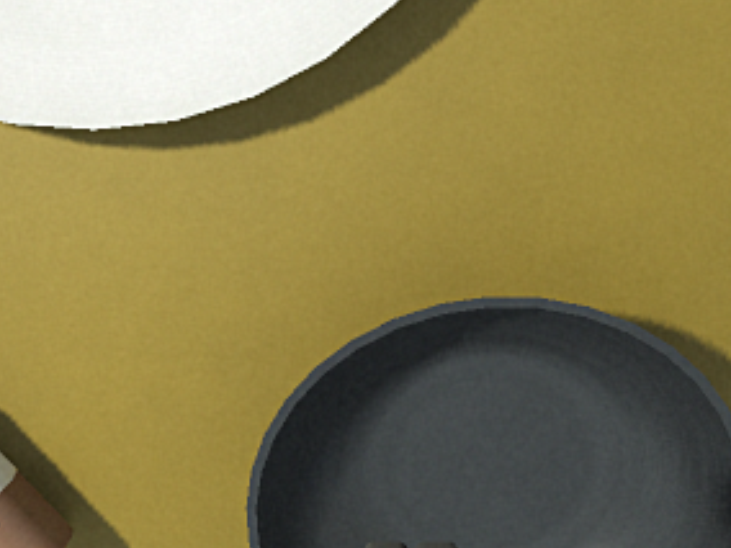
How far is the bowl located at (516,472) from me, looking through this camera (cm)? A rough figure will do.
26 centimeters
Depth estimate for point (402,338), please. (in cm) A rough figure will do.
23 centimeters
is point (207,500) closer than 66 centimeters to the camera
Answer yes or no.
yes
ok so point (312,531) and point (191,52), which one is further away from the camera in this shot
point (312,531)
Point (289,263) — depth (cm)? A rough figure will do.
25 centimeters
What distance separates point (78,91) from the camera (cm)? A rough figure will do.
22 centimeters
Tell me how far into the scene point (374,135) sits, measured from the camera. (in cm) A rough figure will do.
23 centimeters
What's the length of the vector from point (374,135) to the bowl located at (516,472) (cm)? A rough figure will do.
12 centimeters
